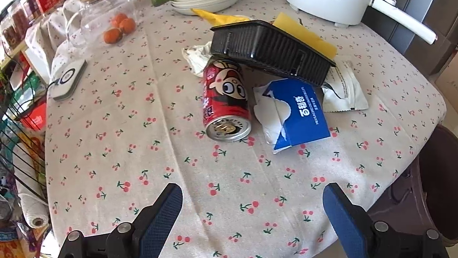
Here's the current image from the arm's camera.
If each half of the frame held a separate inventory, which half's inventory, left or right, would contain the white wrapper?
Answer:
right
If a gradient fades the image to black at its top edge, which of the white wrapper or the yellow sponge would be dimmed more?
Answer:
the yellow sponge
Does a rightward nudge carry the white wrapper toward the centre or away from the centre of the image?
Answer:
away from the centre
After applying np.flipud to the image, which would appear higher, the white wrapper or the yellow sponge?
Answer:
the white wrapper
